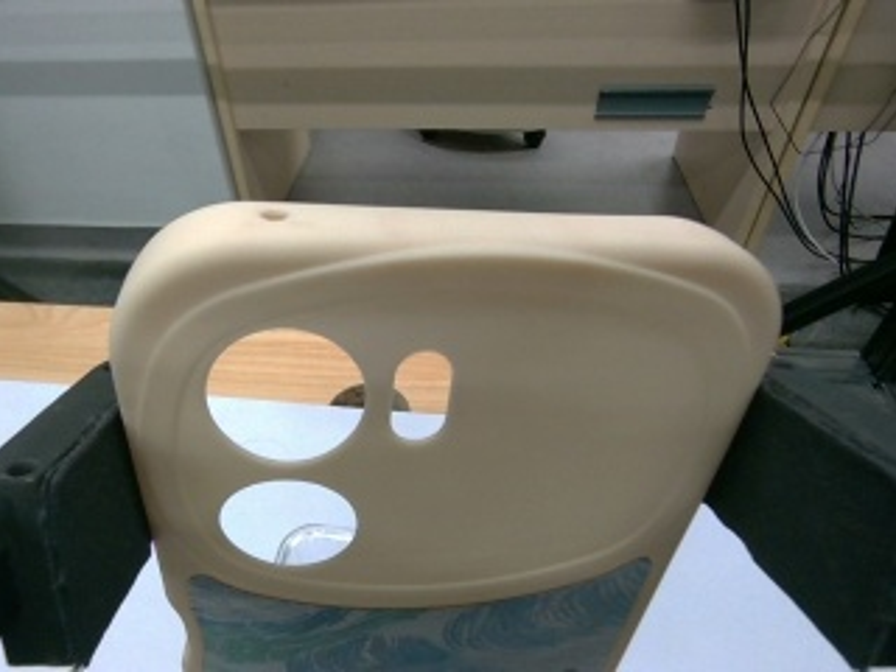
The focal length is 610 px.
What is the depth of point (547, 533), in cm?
8.2
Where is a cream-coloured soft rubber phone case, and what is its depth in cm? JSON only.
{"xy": [597, 317], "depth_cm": 6.7}
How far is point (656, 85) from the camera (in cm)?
117.8
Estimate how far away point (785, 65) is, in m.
1.11
